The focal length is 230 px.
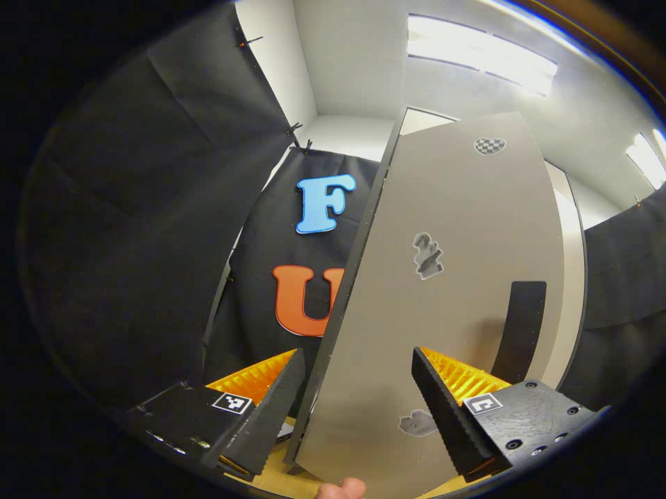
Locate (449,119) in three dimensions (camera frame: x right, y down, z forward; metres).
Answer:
(0.271, -0.368, 0.398)

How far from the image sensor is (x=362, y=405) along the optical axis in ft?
0.659

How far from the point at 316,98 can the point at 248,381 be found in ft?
8.082

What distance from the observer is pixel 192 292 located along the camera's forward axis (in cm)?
61.7

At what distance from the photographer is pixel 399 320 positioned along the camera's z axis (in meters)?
0.228

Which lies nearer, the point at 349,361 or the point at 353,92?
the point at 349,361

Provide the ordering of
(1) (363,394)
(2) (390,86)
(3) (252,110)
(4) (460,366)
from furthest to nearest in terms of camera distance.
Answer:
1. (2) (390,86)
2. (3) (252,110)
3. (1) (363,394)
4. (4) (460,366)

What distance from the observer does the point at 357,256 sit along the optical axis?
28.8 centimetres

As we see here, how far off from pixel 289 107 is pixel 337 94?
0.554 metres

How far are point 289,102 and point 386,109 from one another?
3.021ft

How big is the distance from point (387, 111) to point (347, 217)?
1672mm

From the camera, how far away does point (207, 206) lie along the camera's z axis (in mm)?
641

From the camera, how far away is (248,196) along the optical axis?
0.819 metres

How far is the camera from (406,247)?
26.1 cm

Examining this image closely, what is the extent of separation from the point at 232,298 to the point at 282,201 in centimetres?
48.3

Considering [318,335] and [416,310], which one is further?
[318,335]

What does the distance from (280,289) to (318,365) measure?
21.05 inches

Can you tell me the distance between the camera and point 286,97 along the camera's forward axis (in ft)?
4.481

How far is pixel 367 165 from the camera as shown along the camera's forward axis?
97.7 centimetres

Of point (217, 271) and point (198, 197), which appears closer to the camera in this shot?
point (198, 197)

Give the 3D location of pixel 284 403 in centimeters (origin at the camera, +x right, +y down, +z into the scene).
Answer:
(-3.1, 9.6, 9.3)

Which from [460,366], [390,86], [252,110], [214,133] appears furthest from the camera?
[390,86]

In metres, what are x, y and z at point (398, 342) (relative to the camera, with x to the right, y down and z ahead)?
(0.070, 0.117, 0.217)
